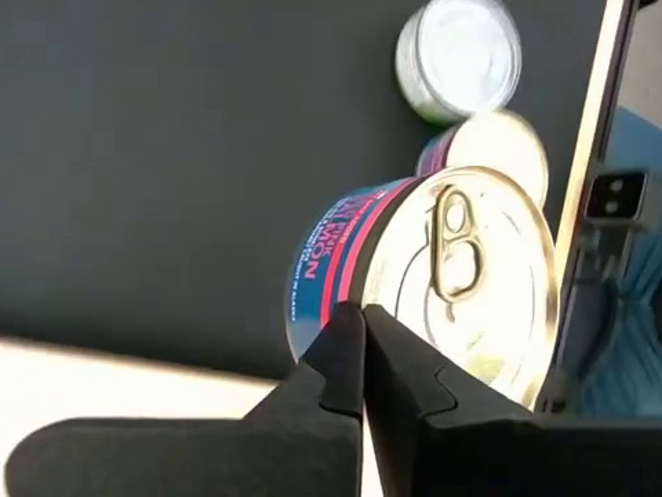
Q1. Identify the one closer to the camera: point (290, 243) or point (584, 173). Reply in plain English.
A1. In the comparison between point (290, 243) and point (584, 173), the closer to the camera is point (290, 243).

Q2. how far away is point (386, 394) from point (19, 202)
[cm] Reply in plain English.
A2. Point (19, 202) and point (386, 394) sit about 24.2 centimeters from each other.

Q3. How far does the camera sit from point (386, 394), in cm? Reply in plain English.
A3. The z-distance from the camera to point (386, 394) is 7.5 centimeters.

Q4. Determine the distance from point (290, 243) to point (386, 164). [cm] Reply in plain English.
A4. Measured point to point, point (290, 243) and point (386, 164) are 9.2 centimeters apart.

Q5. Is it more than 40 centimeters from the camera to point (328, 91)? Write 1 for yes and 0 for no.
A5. 0

